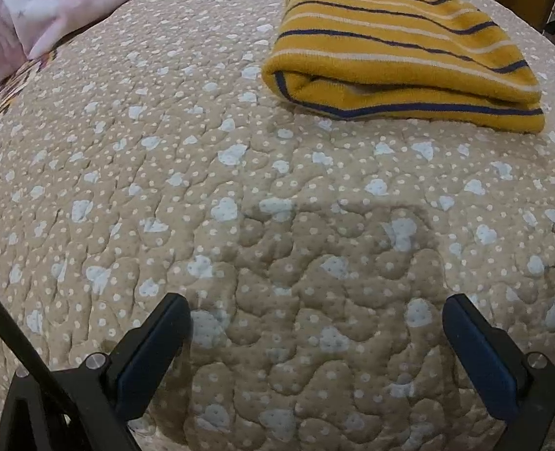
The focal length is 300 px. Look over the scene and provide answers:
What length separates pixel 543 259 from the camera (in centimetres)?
11.5

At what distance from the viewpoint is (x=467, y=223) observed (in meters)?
0.131

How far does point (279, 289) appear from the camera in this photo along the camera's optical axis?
4.82 inches

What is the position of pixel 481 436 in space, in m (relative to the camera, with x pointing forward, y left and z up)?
(0.080, -0.080, -0.091)

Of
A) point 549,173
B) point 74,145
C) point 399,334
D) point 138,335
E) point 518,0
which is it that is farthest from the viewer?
point 518,0

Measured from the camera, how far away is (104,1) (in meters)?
0.374

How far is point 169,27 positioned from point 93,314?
1.109ft

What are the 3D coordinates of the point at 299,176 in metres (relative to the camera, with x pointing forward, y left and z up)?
(0.152, -0.011, 0.025)

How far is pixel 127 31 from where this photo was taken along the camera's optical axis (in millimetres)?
303

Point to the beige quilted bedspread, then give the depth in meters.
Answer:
(203, 184), 0.155 meters

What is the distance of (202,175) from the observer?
15.9 centimetres

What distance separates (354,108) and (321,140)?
0.031 meters

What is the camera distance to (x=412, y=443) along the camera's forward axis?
85 millimetres

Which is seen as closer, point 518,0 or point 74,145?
point 74,145

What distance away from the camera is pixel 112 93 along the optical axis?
21.9 cm

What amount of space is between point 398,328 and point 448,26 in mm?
227

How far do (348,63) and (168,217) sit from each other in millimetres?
131
